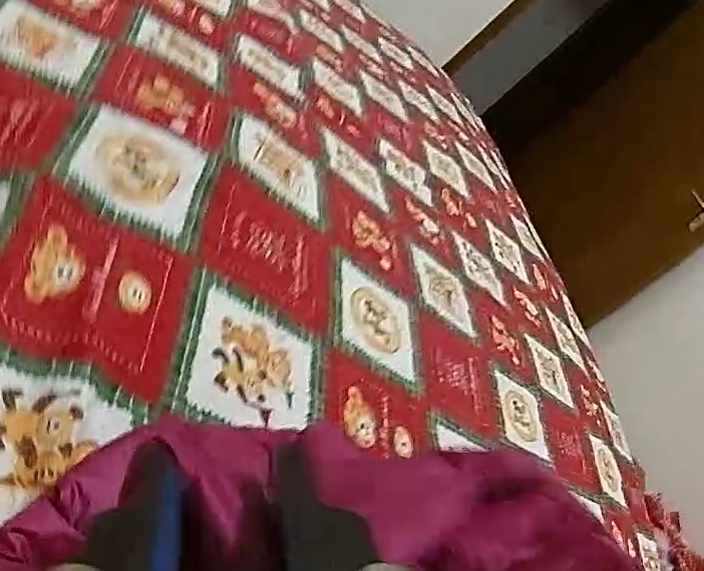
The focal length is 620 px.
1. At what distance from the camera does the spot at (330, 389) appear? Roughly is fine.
0.3 m
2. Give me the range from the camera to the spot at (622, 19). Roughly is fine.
3.5 m
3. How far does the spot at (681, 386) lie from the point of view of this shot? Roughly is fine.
1.9 m
